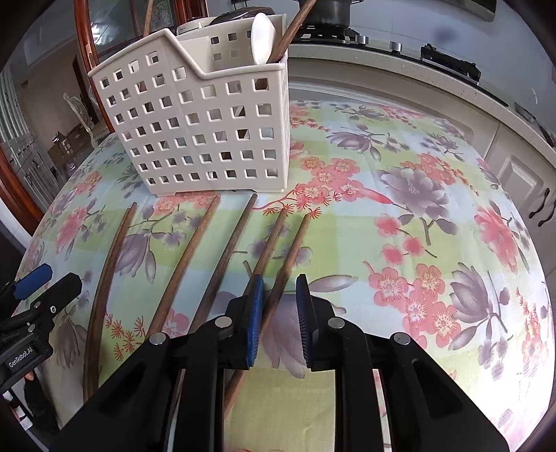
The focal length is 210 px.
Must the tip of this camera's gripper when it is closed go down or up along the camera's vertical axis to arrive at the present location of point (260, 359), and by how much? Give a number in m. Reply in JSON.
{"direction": "down", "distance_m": 0.037}

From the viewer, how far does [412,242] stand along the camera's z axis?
0.145 meters

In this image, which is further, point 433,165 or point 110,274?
point 433,165

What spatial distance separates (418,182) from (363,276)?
0.131 metres

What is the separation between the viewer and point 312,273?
5.44 inches

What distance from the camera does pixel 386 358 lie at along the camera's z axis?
64mm

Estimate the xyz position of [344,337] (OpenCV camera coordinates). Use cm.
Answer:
(2.4, 3.9, 6.9)

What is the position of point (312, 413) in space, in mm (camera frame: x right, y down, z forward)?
(18, 100, 85)

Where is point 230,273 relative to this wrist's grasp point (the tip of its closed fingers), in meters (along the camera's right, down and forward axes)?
(-0.034, -0.007, 0.013)

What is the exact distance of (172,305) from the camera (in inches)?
5.04

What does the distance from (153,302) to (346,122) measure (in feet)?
1.024

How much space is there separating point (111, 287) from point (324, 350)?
0.569 feet

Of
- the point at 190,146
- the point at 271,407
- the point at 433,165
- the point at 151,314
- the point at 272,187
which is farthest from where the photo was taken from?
the point at 433,165

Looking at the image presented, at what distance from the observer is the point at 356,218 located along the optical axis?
0.163m

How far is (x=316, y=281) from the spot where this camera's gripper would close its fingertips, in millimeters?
23

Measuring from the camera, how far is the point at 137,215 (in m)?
0.186

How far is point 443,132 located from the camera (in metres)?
0.268

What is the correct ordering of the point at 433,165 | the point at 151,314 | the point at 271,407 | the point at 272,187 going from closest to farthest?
the point at 271,407 → the point at 151,314 → the point at 272,187 → the point at 433,165

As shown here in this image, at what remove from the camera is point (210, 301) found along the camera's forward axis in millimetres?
128

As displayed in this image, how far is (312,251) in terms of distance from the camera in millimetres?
148

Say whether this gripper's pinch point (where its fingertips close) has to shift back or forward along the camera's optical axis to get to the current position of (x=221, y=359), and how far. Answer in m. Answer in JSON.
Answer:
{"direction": "back", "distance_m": 0.063}

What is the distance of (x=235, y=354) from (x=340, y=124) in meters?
0.294

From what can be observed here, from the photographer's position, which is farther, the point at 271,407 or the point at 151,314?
the point at 151,314

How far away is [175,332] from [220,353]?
0.071m

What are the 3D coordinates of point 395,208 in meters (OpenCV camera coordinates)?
(0.101, -0.019, 0.167)

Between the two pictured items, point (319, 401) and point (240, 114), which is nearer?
point (319, 401)

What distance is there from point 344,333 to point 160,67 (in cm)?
17.6
